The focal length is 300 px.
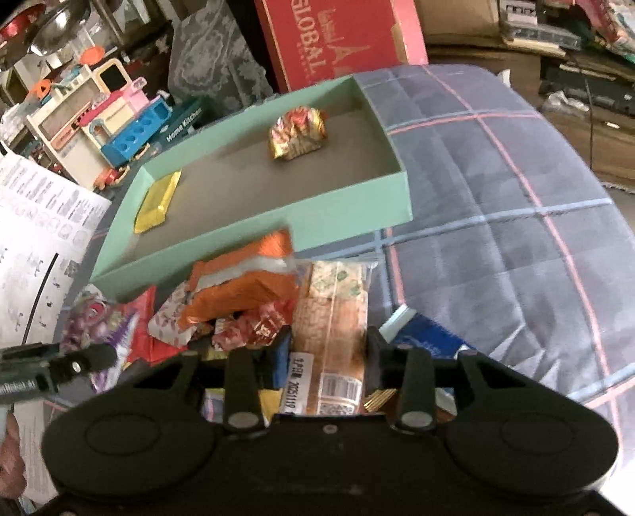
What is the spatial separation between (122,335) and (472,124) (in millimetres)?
430

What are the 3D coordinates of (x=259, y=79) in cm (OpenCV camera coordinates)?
(-22.8, -59.8, 81.4)

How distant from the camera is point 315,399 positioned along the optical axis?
0.113m

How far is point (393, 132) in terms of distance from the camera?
337mm

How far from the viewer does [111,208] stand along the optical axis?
1.663 ft

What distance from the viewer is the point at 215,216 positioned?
0.343 metres

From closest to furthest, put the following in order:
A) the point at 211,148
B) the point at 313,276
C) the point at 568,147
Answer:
the point at 313,276
the point at 568,147
the point at 211,148

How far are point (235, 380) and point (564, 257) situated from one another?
25.3cm

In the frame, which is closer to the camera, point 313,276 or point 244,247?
point 313,276

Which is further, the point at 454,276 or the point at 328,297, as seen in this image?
the point at 454,276

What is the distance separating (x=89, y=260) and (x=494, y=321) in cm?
62.1

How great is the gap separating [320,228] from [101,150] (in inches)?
36.19

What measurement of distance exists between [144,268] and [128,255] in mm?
131

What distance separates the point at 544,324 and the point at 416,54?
56.9 centimetres

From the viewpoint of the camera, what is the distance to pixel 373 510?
0.033 metres

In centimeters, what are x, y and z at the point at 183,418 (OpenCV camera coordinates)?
(-3.1, 3.4, 5.2)

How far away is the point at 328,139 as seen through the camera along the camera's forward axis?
0.362 meters

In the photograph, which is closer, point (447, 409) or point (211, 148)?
point (447, 409)

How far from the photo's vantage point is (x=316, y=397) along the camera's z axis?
113 mm

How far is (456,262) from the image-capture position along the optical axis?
0.219 metres

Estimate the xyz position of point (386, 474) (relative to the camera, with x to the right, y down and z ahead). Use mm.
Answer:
(10, 37, 41)

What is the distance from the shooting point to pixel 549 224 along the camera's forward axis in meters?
0.210

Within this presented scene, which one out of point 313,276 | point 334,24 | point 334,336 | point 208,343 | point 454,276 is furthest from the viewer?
point 334,24
